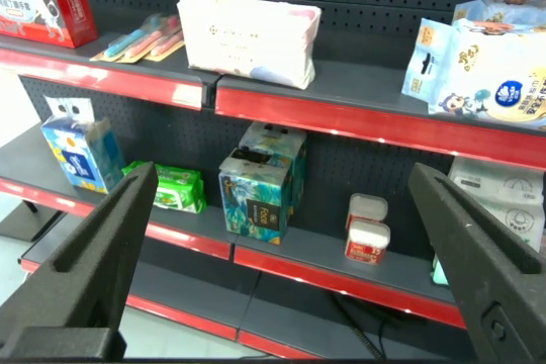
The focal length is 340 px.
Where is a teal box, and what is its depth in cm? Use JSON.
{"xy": [255, 191], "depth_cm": 65.4}
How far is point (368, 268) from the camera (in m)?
0.708
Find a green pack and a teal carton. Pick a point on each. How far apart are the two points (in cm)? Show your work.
Green pack: pixel (181, 185), depth ≈ 75.1 cm
Teal carton: pixel (82, 141), depth ≈ 73.2 cm
Gap across the image ≈ 23.5 cm
Depth gap = 75.1 − 73.2 = 1.9 cm
Total distance = √(gap across the image² + depth gap²) = √(23.5² + 1.9²) = 23.6 cm
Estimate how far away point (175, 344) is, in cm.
97.5
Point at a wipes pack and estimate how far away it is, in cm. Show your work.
Pixel: (495, 72)
Edges: (492, 120), (506, 24)
Span in the image = √((506 − 492)² + (120 − 24)²) = 97 px
True span ≈ 10.7 cm
Depth = focal length × true span / span in the image = 340 × 10.7 / 97 = 37.5 cm
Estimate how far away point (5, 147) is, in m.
0.960
